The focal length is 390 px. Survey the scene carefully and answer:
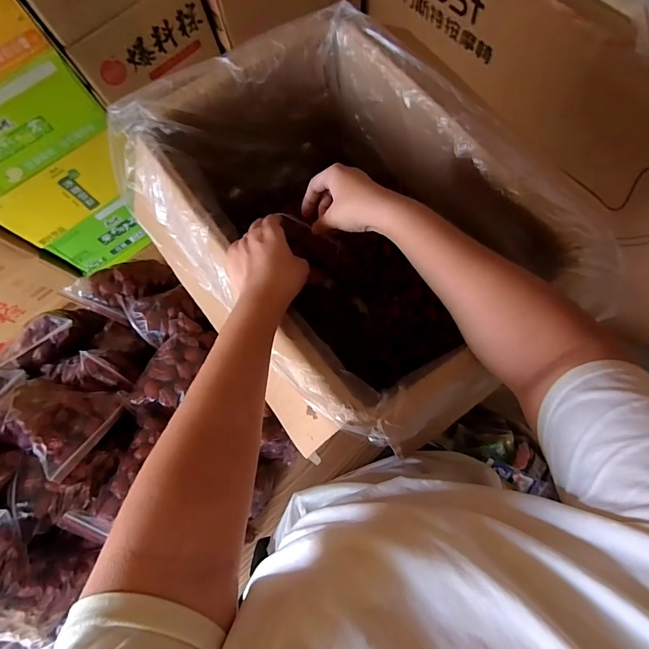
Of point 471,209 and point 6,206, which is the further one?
point 6,206

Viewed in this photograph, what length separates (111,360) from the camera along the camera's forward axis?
1.949ft

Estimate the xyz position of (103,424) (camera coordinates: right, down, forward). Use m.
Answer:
(-0.290, 0.135, 0.533)

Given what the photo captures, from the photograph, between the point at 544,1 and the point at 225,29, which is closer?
the point at 544,1

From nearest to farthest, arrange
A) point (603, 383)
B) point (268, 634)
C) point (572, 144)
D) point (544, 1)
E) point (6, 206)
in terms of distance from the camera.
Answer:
point (268, 634), point (603, 383), point (544, 1), point (572, 144), point (6, 206)

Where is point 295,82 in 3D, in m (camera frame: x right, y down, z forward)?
(-0.038, -0.345, 0.565)

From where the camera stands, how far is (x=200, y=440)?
0.28 metres

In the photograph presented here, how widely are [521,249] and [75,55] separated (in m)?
0.97

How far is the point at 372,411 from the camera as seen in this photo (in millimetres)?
374

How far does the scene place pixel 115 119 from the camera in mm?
488

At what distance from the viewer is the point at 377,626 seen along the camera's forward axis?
20.0 cm

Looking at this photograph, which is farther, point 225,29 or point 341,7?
point 225,29

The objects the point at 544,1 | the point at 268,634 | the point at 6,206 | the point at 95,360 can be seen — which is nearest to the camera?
the point at 268,634

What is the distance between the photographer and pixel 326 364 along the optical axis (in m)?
0.40

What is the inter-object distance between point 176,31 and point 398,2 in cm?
60.1

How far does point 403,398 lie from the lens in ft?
1.22

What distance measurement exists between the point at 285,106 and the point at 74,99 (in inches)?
24.23

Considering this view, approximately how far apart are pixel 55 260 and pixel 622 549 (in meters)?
1.45

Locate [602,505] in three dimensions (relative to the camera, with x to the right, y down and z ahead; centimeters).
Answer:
(16.0, 10.4, 20.7)

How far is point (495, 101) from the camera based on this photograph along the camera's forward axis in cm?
102.3

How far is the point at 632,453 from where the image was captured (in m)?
0.21

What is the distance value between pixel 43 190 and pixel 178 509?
109.6 cm

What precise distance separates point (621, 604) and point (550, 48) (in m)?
1.07
